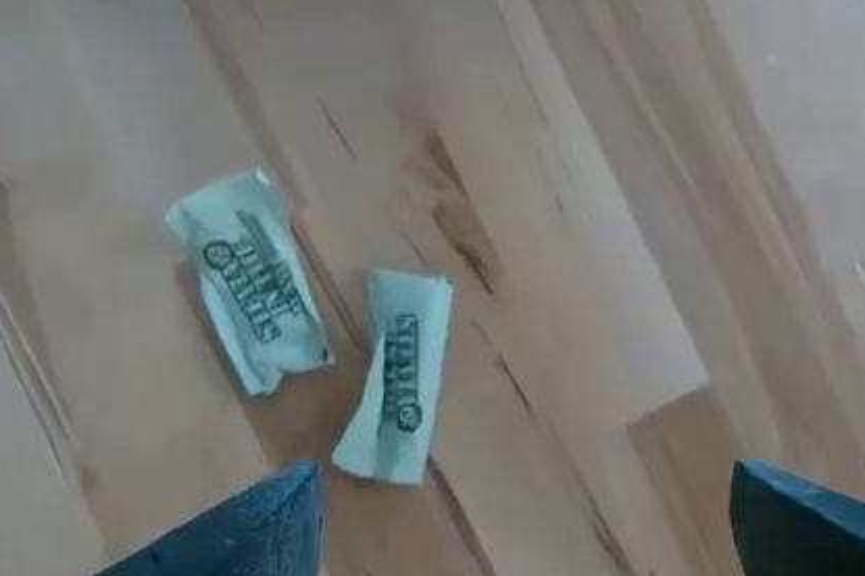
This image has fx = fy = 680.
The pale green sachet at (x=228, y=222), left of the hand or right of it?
left
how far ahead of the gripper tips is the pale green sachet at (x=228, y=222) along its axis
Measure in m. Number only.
0.101
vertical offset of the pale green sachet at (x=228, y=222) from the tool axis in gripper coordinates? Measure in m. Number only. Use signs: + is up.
0.028
